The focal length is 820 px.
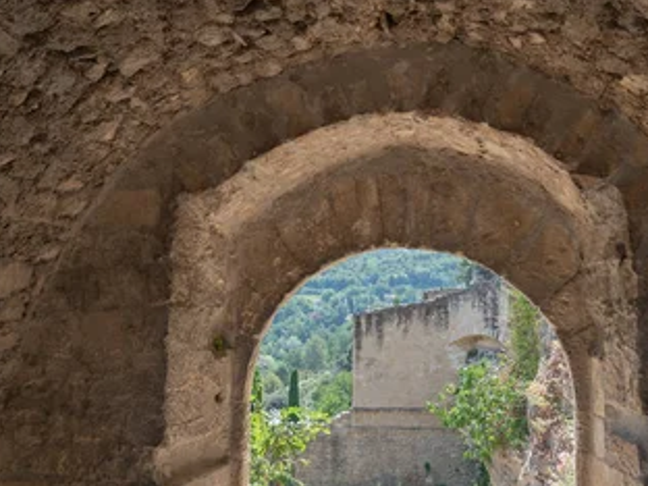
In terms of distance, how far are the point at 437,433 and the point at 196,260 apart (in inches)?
597

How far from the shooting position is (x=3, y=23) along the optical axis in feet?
7.21

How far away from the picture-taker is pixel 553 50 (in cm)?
270

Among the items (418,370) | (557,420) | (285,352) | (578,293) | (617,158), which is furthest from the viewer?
(285,352)

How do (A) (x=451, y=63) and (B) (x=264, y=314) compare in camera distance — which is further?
(B) (x=264, y=314)

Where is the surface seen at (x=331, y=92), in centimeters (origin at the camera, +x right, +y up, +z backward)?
(3, 57, -310)

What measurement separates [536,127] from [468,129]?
29 cm

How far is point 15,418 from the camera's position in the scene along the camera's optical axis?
3.29 meters

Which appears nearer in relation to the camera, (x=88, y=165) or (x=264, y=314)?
(x=88, y=165)

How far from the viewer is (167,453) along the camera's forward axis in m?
3.23

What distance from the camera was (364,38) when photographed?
293 centimetres

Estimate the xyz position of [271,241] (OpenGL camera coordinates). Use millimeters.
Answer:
(-243, 7, -3920)

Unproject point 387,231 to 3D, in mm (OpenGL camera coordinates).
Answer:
(302, 55, -3883)

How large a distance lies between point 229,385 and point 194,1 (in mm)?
1963

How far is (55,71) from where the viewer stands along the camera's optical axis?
8.16ft

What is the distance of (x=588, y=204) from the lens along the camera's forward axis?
312 centimetres

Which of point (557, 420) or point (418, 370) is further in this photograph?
point (418, 370)

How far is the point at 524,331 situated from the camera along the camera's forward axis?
29.7ft

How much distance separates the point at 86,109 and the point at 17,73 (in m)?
0.38

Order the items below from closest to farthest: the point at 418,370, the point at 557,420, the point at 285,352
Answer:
the point at 557,420
the point at 418,370
the point at 285,352

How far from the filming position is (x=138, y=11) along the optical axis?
2.39 m

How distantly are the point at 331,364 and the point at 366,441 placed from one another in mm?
35951

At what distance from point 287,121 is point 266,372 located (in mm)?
49691
